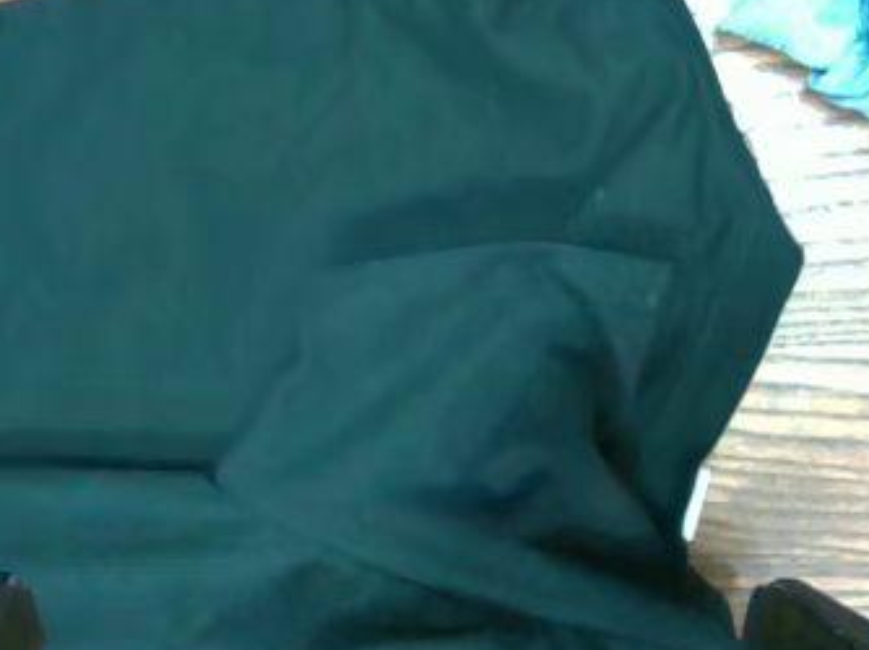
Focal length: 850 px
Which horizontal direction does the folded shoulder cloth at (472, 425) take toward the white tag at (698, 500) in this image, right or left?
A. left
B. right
B. right
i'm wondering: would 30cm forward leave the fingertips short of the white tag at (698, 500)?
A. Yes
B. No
B. No
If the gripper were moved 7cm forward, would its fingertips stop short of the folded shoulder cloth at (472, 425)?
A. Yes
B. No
A. Yes
